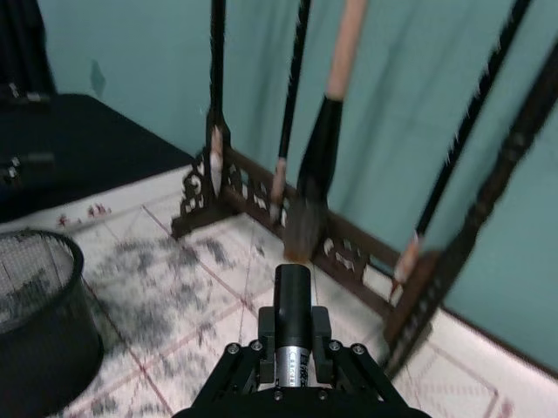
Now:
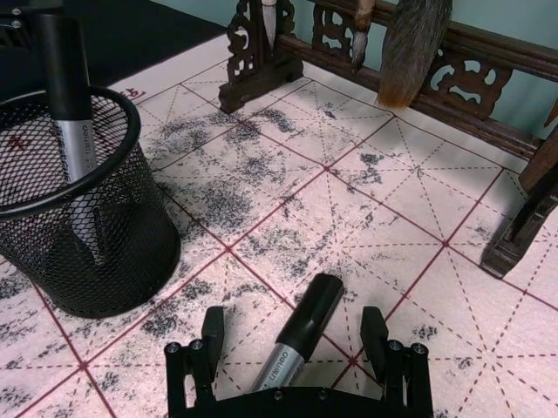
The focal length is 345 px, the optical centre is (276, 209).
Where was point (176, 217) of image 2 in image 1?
[106, 334]
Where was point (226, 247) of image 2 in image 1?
[141, 368]
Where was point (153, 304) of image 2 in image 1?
[61, 416]
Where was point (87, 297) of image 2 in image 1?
out of view
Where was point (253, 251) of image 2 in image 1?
[164, 373]
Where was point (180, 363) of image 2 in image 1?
on the gripper
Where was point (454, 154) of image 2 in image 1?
[353, 299]
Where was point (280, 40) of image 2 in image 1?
[224, 190]
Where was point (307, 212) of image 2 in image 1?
[218, 341]
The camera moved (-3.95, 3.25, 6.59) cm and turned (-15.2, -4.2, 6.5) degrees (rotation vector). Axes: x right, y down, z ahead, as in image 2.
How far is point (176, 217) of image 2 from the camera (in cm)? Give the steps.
Same point in image 1: (106, 334)
Lens distortion: small
Without the rotation = (106, 334) rotated by (15.2, 4.2, -6.5) degrees = (154, 251)
Disparity in y = 251 − 217 = 34 px
Pixels from centre = 251 − 209 = 42 px
Depth = (focal length × move down − pixels from centre × move ahead) ÷ disparity = (345 × 3.25 − 42 × 6.59) ÷ 34 = (1121.25 − 276.78) ÷ 34 = 844.47 ÷ 34 = 24.8 cm
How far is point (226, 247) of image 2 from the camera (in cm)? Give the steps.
Same point in image 1: (141, 368)
Lens distortion: small
Without the rotation = (141, 368) rotated by (15.2, 4.2, -6.5) degrees = (191, 276)
Disparity in x = 191 − 226 = -35 px
Pixels from centre = 191 − 276 = -85 px
Depth = (focal length × move right − pixels from centre × move ahead) ÷ disparity = (345 × (-3.95) − (-85) × 6.59) ÷ (-35) = (-1362.75 − (-560.15)) ÷ (-35) = -802.6 ÷ (-35) = 22.9 cm
